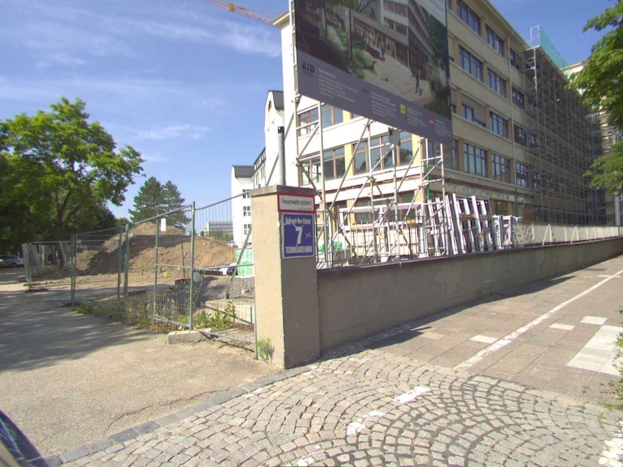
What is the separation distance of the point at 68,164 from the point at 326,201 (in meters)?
18.0

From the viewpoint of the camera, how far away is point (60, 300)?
12.4 metres

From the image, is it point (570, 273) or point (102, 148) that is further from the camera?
point (102, 148)

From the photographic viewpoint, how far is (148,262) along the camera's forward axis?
25.1 metres

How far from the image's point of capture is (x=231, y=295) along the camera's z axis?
1027 centimetres

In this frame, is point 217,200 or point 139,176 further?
point 139,176

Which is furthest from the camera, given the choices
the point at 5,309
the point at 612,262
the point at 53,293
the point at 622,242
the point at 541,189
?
the point at 541,189

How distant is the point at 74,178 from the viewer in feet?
83.5

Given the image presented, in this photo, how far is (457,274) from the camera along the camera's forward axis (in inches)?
292

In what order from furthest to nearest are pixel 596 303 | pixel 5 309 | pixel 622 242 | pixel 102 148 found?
pixel 102 148, pixel 622 242, pixel 5 309, pixel 596 303

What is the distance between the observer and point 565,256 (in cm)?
1359

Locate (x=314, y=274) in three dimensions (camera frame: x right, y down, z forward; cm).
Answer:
(3, 46, 447)

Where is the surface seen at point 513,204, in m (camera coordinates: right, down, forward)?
(19.59, -2.71, 37.68)

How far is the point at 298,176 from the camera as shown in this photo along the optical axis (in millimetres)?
33532

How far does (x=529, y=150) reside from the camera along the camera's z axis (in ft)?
132

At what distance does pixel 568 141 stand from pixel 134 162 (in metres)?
56.0

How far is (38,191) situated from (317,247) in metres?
27.3

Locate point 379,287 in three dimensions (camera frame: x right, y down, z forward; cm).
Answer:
(99, 76, 561)

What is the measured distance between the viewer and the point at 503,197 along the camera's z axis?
35557mm

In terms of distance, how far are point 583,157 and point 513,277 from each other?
2305 inches

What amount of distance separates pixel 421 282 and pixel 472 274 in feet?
6.77

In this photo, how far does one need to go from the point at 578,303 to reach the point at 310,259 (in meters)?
6.08

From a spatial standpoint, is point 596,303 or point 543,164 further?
point 543,164
